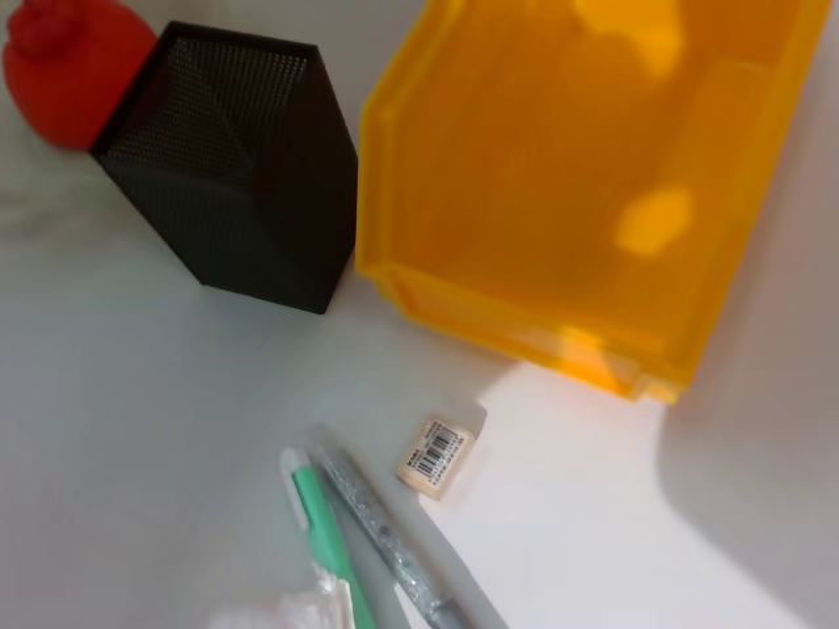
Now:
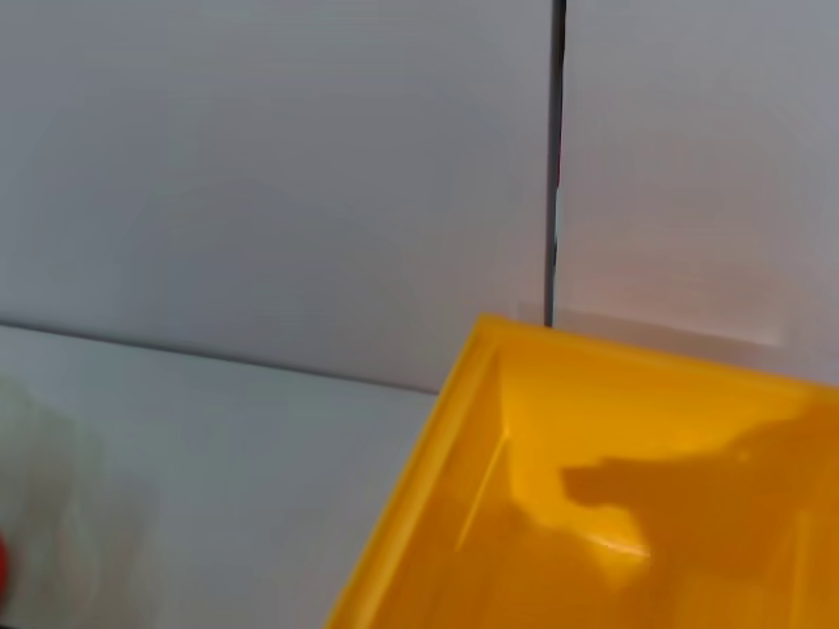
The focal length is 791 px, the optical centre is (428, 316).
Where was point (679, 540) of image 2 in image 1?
[709, 30]
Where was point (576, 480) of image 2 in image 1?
out of view
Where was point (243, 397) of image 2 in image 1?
out of view
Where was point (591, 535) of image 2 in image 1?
[637, 36]
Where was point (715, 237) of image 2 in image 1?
out of view
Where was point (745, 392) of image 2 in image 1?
out of view
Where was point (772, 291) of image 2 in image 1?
out of view
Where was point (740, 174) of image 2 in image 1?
out of view
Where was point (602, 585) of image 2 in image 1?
[641, 71]
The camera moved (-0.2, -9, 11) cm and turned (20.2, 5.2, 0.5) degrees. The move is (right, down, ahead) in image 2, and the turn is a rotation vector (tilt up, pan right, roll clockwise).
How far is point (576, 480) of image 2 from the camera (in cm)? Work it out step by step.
Match in image 1: out of view, so can't triangulate
Depth ≈ 34.3 cm
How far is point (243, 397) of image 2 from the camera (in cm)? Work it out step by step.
Match in image 1: out of view, so can't triangulate
Depth ≈ 44.6 cm
